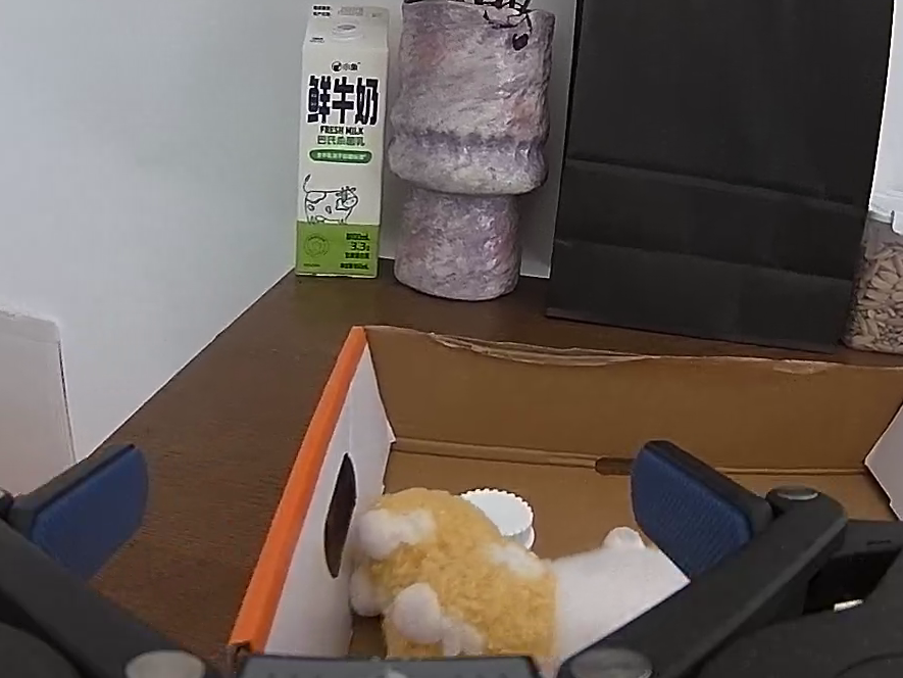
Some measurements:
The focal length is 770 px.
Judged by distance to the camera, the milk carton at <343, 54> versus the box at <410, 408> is farther.
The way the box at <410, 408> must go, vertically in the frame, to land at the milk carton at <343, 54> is up.
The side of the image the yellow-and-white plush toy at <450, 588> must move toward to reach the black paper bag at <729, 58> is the right.
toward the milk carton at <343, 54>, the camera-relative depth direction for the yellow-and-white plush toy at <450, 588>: farther
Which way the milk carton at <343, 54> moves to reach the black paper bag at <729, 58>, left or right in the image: right.
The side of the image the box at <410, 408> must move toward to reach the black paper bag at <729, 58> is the right.
